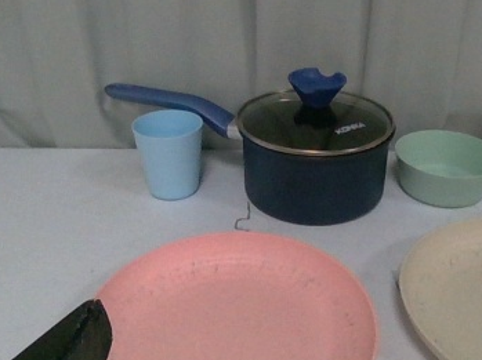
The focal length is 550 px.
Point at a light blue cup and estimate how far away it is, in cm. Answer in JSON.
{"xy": [167, 134], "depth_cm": 63.1}
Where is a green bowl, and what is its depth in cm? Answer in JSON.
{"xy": [466, 162], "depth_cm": 66.3}
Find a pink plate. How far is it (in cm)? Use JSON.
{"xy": [245, 346], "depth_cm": 43.2}
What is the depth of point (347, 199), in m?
0.57
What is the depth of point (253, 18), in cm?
61.8
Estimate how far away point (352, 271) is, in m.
0.52
